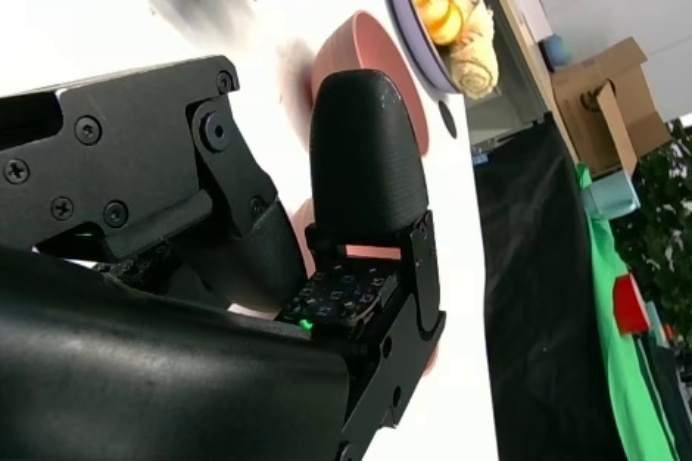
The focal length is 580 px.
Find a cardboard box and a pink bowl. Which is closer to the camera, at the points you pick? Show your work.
Cardboard box: pixel (610, 115), depth: about 174.2 cm
Pink bowl: pixel (351, 53), depth: about 38.2 cm
Depths: 38.2 < 174.2
Closer: pink bowl
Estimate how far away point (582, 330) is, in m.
0.872
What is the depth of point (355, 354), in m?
0.116
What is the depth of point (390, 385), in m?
0.122
